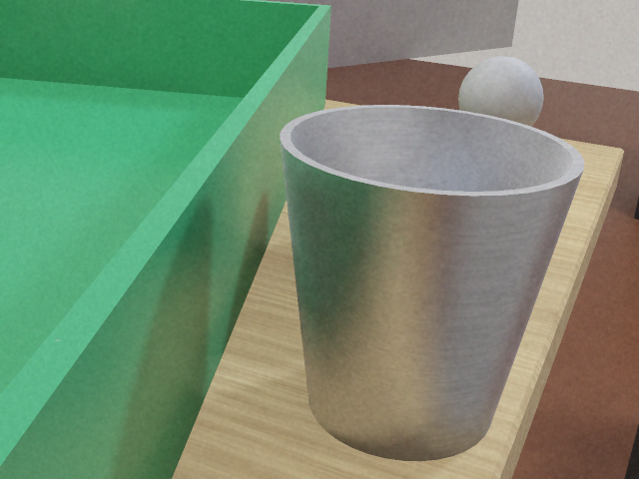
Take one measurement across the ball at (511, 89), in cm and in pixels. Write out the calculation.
True span ≈ 5.2 cm
Edges: (465, 79), (543, 96)
Apparent span = sqrt((543 - 465)^2 + (96 - 79)^2) = 80 px
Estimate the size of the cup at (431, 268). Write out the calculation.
True span ≈ 11.3 cm
Edges: (431, 107), (431, 459)
Apparent span = 459 - 107 = 352 px
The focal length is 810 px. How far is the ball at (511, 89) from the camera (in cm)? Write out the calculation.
Depth = focal length * true span / apparent span = 810 * 5.2 / 80 = 52.6 cm
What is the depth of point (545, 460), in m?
1.44
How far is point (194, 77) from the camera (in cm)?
62.0
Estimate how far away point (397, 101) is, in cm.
382.6
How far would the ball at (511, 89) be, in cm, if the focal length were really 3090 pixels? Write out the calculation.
Depth = focal length * true span / apparent span = 3090 * 5.2 / 80 = 200.8 cm
